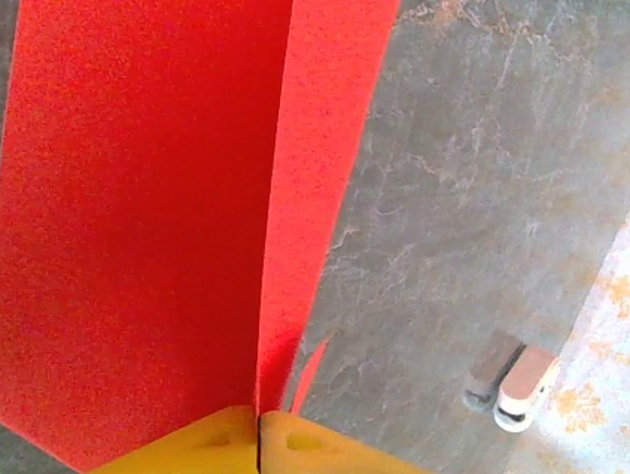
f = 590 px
need distance the surface at (566, 142) to the paper plane @ (151, 164)
A. 30.6 cm B. 17.0 cm
A.

Tell which is farther away: the surface at (530, 24) or the surface at (115, 209).
A. the surface at (530, 24) B. the surface at (115, 209)
A.

what depth is the paper plane @ (151, 164) at
A. 9.1 cm B. 20.0 cm C. 96.0 cm D. 43.8 cm
A.

What's the depth to the surface at (76, 76)?
A. 82.1 cm B. 37.9 cm C. 8.1 cm D. 17.5 cm
C.

Straight-line distance, the surface at (530, 24) to the surface at (510, 283)?
A. 29.1 cm B. 17.2 cm
B.

How far into the scene is the surface at (510, 283), counting from the camera?
A. 4.2 cm B. 36.2 cm C. 17.7 cm D. 8.6 cm
B.

What's the depth to the surface at (227, 155)?
A. 6.0 cm B. 3.7 cm C. 9.8 cm
C.

The surface at (614, 201) — depth?
A. 56.0 cm B. 109.1 cm
A.

